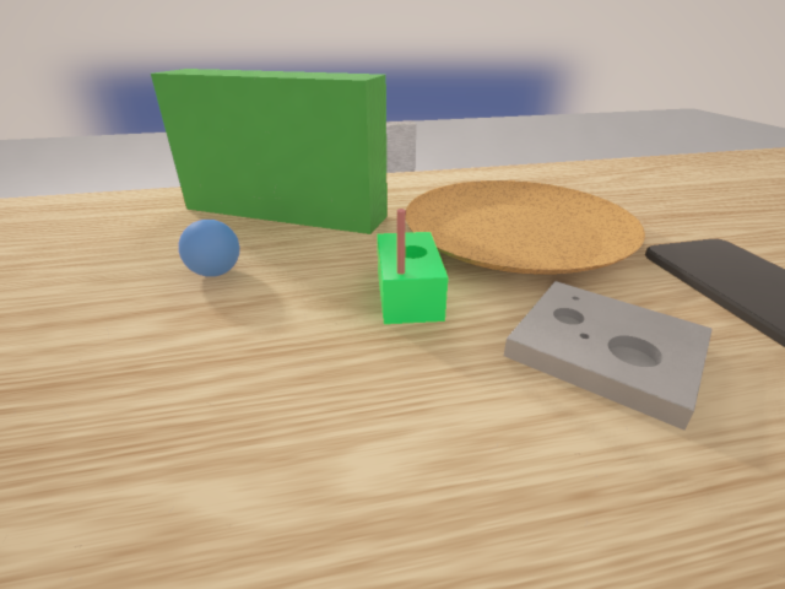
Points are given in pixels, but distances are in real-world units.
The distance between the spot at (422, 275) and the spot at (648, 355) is 14 centimeters.
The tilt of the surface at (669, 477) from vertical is 90 deg.
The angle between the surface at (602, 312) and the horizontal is 0 deg.
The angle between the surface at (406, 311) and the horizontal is 90 deg.
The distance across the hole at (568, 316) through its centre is 2 centimeters.
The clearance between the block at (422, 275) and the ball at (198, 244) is 10 centimeters.
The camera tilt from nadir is 58 deg.
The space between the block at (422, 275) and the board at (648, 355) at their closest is 5 centimeters.
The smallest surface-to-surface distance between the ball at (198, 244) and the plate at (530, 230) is 14 centimeters.
